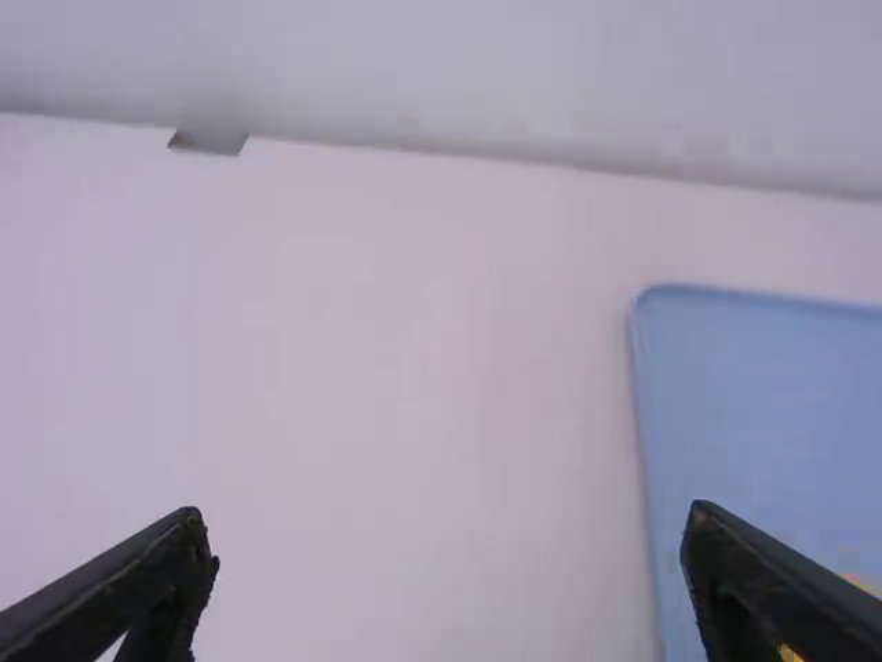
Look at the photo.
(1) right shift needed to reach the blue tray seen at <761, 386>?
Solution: Yes.
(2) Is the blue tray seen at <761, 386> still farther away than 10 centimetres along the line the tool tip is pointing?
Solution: Yes.
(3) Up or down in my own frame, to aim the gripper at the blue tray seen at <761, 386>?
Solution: Down.
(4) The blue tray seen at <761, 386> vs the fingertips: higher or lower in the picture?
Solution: Higher.
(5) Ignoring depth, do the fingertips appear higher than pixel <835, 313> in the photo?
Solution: No.
